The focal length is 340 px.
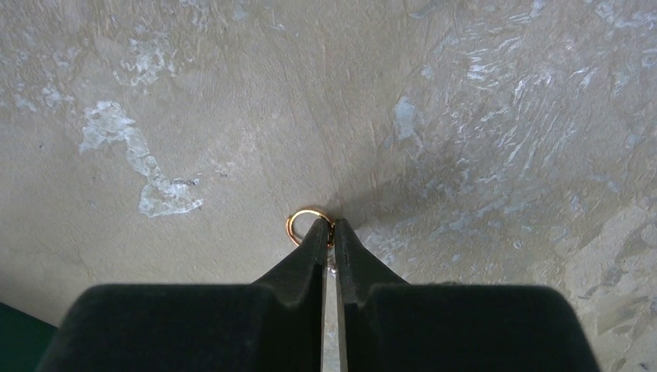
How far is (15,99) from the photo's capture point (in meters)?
0.14

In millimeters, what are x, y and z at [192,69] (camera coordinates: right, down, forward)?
(-54, -47, 128)

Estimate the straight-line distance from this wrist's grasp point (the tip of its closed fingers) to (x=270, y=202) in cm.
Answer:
2.9

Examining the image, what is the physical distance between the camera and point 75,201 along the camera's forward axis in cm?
16.2

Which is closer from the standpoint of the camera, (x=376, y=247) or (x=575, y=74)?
(x=575, y=74)

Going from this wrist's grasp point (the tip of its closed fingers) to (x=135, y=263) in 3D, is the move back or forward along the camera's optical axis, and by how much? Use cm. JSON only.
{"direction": "forward", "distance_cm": 2.6}

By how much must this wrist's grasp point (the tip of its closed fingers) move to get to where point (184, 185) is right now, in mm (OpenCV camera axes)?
(-66, -18, 2)

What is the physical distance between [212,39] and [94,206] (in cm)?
10.4

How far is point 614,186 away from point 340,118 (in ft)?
0.37

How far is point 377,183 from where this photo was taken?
14.1 centimetres

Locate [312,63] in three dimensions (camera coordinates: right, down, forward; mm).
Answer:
(-8, -47, 122)

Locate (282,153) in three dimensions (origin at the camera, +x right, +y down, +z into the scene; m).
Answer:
(-0.022, -0.016, 0.139)

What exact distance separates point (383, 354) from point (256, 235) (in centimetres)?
13.4

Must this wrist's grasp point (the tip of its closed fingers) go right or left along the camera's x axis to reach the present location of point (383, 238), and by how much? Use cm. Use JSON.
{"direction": "right", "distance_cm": 2.4}

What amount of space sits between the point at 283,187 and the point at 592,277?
145 mm

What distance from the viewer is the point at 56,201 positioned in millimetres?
163

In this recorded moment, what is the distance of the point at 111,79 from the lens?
5.22 inches

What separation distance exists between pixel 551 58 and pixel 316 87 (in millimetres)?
82

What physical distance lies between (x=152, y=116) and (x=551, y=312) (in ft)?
0.49

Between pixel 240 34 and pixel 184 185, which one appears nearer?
pixel 240 34

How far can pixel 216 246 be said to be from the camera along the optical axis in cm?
16.5

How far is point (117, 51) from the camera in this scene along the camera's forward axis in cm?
12.7

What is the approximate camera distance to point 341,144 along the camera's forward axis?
135mm

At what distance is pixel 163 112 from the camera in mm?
137

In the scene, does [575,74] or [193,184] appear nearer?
[575,74]
